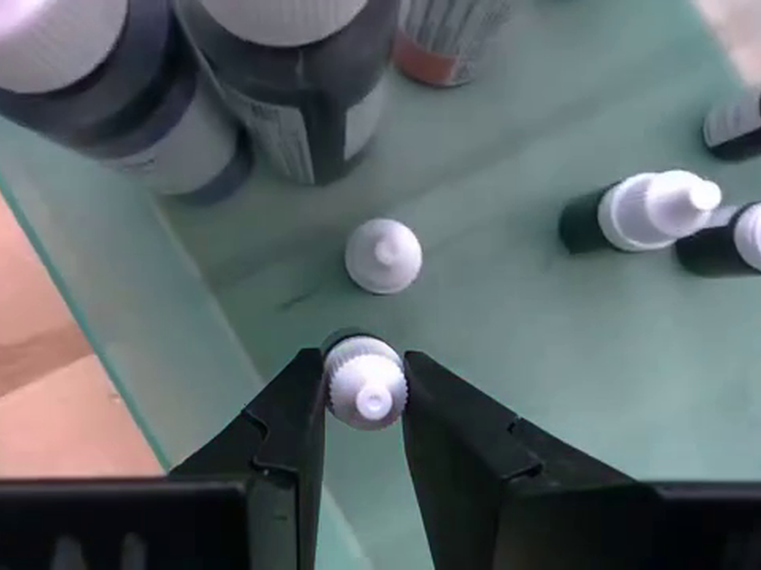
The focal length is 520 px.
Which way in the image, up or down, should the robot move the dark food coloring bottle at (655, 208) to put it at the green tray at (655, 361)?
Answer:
Down.
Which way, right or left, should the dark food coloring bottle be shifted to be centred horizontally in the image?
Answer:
Left.
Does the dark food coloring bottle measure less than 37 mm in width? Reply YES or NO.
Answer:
YES.
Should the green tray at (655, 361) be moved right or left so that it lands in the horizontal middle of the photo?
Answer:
Left.
